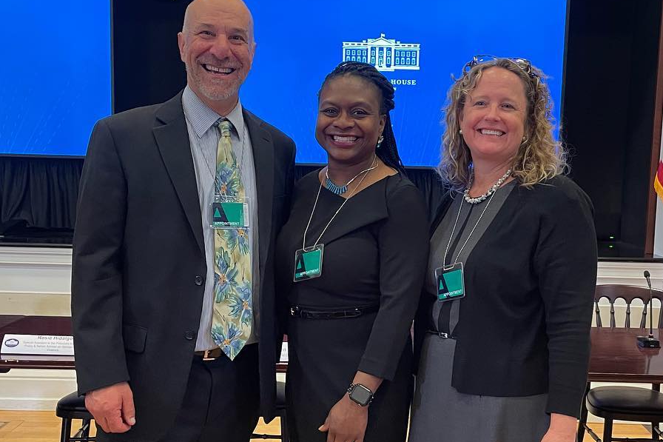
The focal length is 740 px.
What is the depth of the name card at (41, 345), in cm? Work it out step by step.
Edge pixels: (0, 344), (73, 346)
True size ≈ 24.4 cm
Apparent size = √((73 - 0)² + (346 - 344)²) = 73 px
Distance = focal length · true size / apparent size = 740 · 24.4 / 73 = 247.3 cm
